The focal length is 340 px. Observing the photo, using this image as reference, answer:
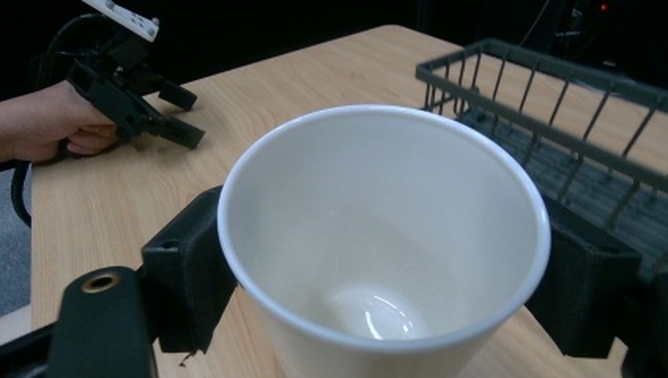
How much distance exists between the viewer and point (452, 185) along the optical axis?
0.098m

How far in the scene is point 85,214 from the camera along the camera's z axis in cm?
30.4

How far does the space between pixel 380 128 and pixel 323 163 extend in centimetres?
2.0

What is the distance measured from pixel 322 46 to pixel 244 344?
50.9 cm

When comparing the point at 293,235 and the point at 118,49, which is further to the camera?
the point at 118,49

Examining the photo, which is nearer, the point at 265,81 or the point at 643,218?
the point at 643,218

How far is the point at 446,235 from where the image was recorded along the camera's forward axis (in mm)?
107

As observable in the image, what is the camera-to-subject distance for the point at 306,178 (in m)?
0.102

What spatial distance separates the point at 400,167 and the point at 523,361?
162 mm

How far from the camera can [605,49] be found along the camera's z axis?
1708 mm

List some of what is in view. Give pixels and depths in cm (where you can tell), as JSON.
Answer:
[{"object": "dark wire basket", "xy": [552, 111]}, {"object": "white paper cup", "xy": [386, 237], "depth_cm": 12.7}]

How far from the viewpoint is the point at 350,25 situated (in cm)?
121.9

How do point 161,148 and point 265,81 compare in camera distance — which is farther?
point 265,81

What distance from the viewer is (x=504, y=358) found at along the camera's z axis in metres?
0.196

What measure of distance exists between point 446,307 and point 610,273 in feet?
0.183

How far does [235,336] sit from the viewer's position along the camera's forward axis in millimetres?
214

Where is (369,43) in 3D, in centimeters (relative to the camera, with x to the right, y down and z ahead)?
(6.2, -25.0, 58.8)

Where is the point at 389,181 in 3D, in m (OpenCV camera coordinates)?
(0.018, -0.002, 0.112)
